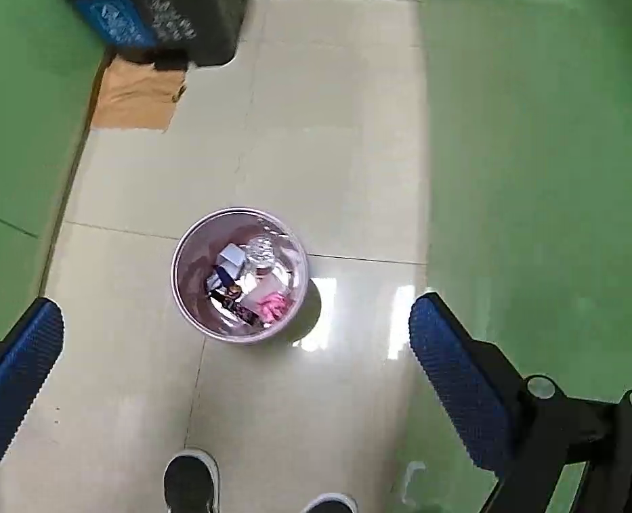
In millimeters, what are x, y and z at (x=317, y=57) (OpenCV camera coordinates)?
(18, -521, 1019)

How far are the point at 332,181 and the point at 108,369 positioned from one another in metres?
0.694

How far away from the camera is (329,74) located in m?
1.006

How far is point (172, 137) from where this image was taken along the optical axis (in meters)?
0.999

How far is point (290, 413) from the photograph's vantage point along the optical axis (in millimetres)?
844

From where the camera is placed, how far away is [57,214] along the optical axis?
3.093 ft

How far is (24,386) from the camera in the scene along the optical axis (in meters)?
0.078

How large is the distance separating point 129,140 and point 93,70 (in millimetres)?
252

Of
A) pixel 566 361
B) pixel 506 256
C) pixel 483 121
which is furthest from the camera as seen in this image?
pixel 483 121

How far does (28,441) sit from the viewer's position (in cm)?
85.0

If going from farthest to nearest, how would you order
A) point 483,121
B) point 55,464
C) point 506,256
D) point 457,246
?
point 55,464 > point 457,246 > point 483,121 > point 506,256

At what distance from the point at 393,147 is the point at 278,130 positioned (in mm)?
283

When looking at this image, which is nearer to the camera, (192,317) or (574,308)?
(574,308)

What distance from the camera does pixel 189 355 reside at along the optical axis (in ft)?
2.897

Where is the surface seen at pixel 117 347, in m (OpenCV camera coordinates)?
(-0.454, 0.231, 0.893)

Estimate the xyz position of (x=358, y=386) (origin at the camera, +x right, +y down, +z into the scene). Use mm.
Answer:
(96, 274, 848)

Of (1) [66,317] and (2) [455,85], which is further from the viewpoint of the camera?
(1) [66,317]

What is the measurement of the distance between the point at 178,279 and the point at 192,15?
637 millimetres

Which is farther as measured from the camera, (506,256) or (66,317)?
(66,317)

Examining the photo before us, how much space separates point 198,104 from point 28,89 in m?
0.451

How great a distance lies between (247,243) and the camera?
2.530 ft

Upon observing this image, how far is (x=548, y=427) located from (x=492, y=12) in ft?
1.626

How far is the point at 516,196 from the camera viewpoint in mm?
377
